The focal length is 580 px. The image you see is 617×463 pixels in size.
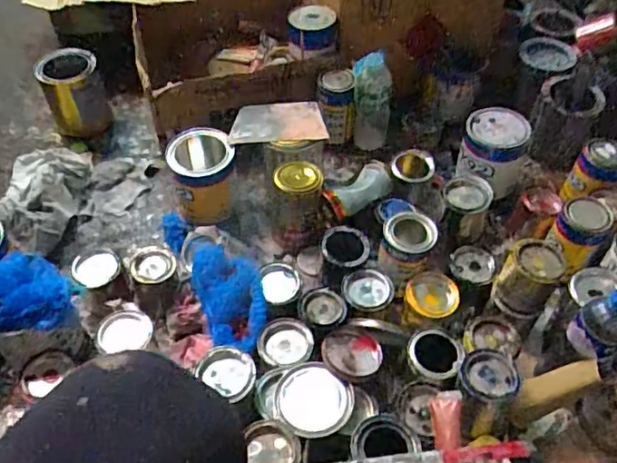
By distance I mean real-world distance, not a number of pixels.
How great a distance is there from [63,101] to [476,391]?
829mm

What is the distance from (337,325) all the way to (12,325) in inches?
15.98

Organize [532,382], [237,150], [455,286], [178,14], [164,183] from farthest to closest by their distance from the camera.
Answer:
[178,14] → [164,183] → [237,150] → [455,286] → [532,382]

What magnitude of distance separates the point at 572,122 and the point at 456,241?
13.42 inches

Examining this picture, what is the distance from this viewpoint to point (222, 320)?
2.647 feet

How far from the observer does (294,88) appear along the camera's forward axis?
109.8 centimetres

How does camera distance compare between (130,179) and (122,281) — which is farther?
(130,179)

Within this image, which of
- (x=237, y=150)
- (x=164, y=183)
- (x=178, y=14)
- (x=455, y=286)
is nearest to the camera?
(x=455, y=286)

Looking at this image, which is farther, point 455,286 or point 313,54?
point 313,54

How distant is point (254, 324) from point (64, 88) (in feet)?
1.797

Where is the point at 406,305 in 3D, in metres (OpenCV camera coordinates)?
(0.141, 0.106, 0.826)

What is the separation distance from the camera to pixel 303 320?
785 millimetres

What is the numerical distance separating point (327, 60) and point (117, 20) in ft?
1.710

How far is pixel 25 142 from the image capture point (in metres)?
1.041

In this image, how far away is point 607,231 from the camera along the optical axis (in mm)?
820

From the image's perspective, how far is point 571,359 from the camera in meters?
0.723

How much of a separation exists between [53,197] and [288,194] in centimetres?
40.7

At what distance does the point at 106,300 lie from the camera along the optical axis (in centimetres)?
81.5

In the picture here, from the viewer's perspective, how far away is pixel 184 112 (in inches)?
42.83

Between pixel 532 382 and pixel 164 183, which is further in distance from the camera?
pixel 164 183

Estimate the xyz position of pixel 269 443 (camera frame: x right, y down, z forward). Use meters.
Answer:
(-0.044, 0.240, 0.653)

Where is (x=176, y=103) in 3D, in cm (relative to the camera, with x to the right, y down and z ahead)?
(-24.5, -23.8, 106.7)

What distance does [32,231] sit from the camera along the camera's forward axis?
88.9cm
